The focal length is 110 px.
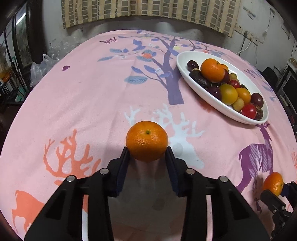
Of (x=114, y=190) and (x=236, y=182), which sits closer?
(x=114, y=190)

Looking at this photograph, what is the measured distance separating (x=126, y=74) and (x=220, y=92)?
17.5 cm

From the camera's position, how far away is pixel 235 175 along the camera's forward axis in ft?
0.352

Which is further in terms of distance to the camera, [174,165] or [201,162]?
[201,162]

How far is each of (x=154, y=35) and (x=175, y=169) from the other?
0.496m

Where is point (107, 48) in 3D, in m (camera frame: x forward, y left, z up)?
(0.292, 0.125, 0.236)

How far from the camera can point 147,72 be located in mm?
222

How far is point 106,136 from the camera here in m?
0.132

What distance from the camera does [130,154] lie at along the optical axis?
0.111 metres

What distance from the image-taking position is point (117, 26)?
2.214 feet

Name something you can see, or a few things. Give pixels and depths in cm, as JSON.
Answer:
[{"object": "pink tablecloth", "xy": [89, 103], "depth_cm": 15.8}, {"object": "orange", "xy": [147, 141], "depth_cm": 10.3}]

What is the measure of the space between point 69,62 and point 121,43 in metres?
0.181

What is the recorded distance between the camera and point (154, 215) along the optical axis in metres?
0.087

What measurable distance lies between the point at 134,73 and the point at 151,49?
15.0 centimetres

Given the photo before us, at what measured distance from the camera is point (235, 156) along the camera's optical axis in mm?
122

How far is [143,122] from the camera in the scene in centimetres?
11.7

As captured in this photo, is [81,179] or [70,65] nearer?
[81,179]

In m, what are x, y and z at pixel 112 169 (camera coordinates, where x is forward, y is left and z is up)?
(0.082, 0.027, -0.038)
